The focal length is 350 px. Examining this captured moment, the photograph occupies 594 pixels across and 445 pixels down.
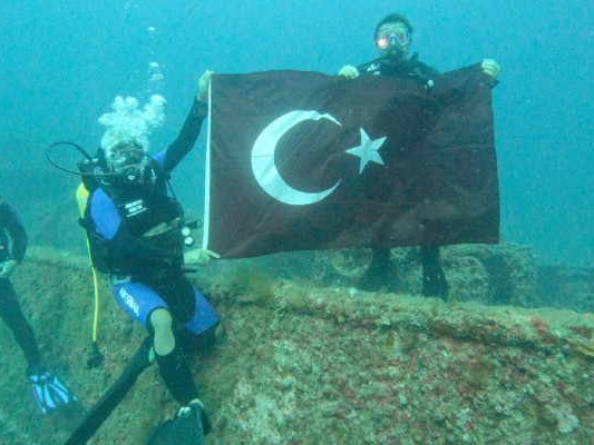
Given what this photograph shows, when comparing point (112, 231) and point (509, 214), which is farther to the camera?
point (509, 214)

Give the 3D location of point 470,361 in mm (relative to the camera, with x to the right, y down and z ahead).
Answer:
(1112, 889, 2278)

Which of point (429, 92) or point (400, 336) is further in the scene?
point (429, 92)

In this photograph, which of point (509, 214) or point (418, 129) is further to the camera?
point (509, 214)

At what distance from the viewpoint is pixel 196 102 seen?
4136mm

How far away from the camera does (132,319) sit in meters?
4.14

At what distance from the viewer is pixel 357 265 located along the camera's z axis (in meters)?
5.78

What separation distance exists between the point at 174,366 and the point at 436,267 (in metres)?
2.89

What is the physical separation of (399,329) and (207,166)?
253 centimetres

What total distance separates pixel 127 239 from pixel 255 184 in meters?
1.36

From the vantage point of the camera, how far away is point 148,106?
238 inches

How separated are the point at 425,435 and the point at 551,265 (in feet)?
26.6

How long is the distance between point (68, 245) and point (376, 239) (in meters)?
14.2

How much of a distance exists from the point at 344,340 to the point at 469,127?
103 inches

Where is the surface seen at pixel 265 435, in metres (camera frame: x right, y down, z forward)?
(-0.24, 1.65, 2.72)

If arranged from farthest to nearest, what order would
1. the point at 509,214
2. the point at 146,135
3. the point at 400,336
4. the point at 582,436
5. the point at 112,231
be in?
the point at 509,214
the point at 146,135
the point at 112,231
the point at 400,336
the point at 582,436

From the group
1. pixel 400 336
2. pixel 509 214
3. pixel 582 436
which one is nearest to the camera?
pixel 582 436

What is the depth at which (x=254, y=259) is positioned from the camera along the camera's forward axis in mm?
7475

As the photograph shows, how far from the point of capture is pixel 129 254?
10.7 feet

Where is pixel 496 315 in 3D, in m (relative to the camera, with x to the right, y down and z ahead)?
(1.28, 0.60, 2.28)

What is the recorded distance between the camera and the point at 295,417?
8.78 feet

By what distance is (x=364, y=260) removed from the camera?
5.76 m

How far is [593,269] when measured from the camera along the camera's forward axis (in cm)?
825
